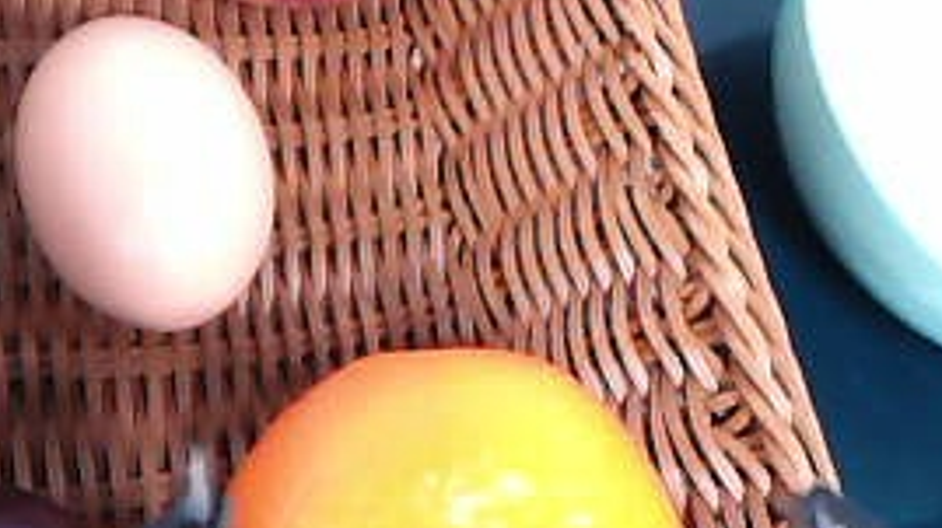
The distance between the lens and the pale rounded egg at (x=141, y=152) is 268 millimeters.
The width of the pale rounded egg at (x=141, y=152) is 42 millimeters.
